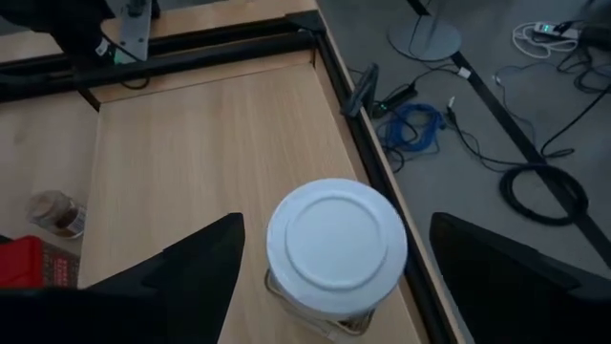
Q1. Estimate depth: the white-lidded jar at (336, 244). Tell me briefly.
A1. Its depth is about 0.098 metres.

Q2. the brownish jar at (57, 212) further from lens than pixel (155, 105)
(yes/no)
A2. Yes.

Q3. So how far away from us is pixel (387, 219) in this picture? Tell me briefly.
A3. The camera is 0.101 metres from pixel (387, 219).

